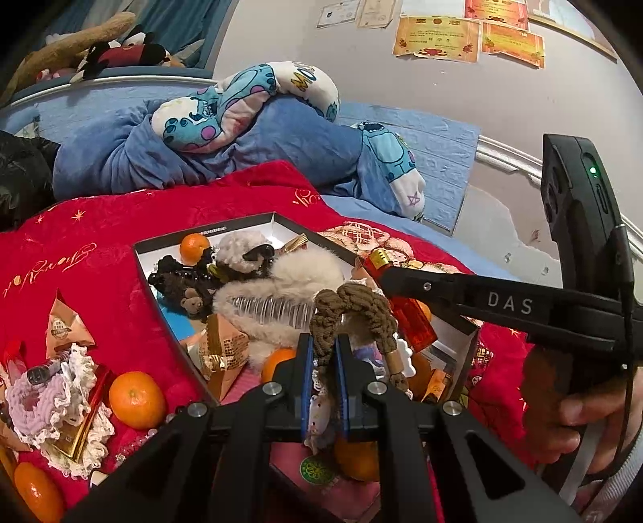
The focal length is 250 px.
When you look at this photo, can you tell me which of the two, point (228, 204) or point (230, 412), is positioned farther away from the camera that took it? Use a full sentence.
In this photo, of point (228, 204) and point (230, 412), the more distant one is point (228, 204).
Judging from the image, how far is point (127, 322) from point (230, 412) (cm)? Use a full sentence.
Measured point to point, point (127, 322) and point (230, 412) are 17.9 centimetres apart.
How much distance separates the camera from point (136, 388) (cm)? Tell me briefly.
The photo places point (136, 388) at a depth of 10.5 centimetres.
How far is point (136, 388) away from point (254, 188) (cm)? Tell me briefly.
The estimated distance from point (254, 188) to point (136, 388) is 47.8 centimetres.
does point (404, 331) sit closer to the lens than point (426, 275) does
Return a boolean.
False
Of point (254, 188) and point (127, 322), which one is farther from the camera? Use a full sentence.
Of point (127, 322) and point (254, 188), the one sitting further away is point (254, 188).
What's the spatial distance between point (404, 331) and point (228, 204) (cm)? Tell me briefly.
Going straight from point (404, 331) to point (228, 204) covers 39.7 centimetres.
